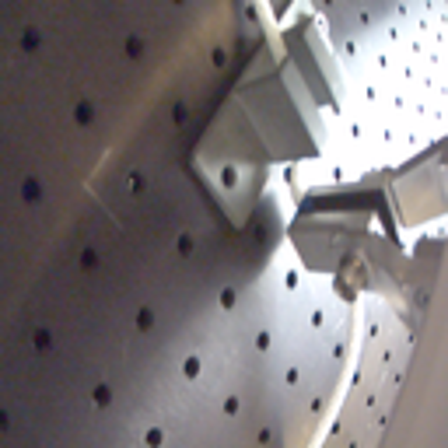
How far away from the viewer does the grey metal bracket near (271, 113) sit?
0.132 m
